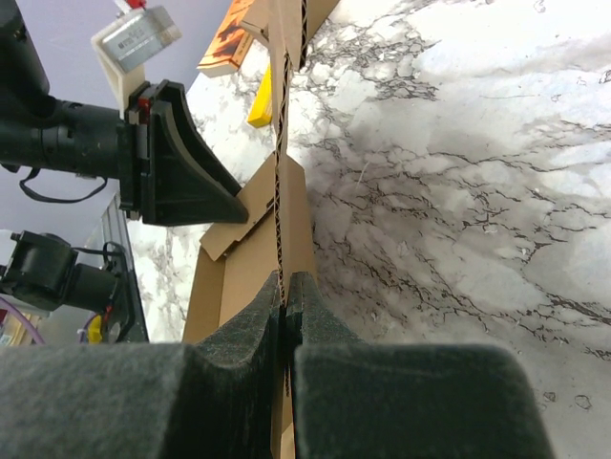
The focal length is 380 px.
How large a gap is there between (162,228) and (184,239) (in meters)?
0.086

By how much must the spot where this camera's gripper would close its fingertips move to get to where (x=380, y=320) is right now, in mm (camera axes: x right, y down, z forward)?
(53, 39, 90)

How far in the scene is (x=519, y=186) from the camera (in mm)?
209

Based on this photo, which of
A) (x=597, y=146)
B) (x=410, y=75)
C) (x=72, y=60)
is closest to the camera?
(x=597, y=146)

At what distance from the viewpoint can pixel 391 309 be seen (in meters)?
0.236

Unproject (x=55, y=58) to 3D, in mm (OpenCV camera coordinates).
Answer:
(-426, -291, 628)

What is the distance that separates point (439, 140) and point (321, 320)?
0.207 meters

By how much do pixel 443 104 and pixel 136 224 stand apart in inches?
21.10

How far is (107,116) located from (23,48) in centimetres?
6.4

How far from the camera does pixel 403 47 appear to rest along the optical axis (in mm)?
322

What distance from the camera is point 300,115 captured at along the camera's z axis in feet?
1.304

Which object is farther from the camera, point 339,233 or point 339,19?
point 339,19

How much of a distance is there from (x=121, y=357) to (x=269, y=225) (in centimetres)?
30.2

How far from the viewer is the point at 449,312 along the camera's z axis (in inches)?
8.29

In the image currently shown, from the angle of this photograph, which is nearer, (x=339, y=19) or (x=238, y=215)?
(x=238, y=215)

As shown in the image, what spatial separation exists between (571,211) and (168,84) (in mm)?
295

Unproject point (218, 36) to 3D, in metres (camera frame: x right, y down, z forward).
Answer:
(-0.150, -0.326, 0.627)

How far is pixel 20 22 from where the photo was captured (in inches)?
8.96

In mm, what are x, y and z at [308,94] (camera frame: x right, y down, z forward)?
(2, -146, 401)

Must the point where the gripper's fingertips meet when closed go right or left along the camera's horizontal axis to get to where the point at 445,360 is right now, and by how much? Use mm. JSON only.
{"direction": "right", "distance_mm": 19}

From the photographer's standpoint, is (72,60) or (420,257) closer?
(420,257)

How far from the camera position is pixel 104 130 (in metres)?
0.282

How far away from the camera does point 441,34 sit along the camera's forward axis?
29.6 centimetres

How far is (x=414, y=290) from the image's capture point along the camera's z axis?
0.231 m

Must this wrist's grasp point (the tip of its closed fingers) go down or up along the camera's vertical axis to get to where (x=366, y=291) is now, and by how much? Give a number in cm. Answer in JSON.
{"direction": "down", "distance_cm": 2.2}

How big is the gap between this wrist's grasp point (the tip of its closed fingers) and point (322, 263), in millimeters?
147

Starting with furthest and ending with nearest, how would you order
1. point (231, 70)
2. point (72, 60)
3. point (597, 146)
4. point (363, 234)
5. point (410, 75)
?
point (72, 60)
point (231, 70)
point (410, 75)
point (363, 234)
point (597, 146)
